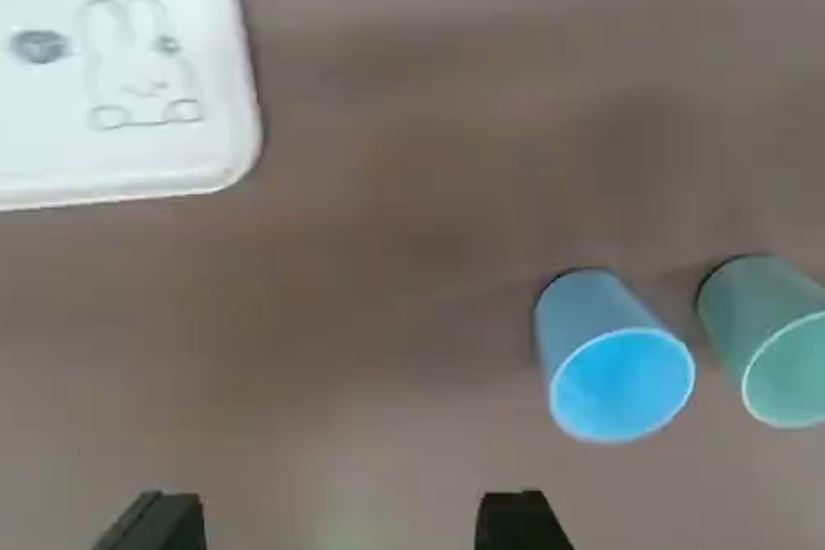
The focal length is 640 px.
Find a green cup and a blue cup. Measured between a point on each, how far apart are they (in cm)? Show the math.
Green cup: at (804, 356), depth ≈ 37.4 cm
Blue cup: at (618, 372), depth ≈ 37.9 cm
Offset in the image plane ≈ 11.0 cm
Depth offset = 37.9 - 37.4 = 0.5 cm
Total distance = sqrt(offset in the image plane^2 + depth offset^2) = sqrt(11.0^2 + 0.5^2) = 11.0 cm
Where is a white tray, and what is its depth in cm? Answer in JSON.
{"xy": [50, 56], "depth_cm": 31.7}
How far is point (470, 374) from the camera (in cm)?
43.4
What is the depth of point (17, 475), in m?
0.47
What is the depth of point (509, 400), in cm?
44.7
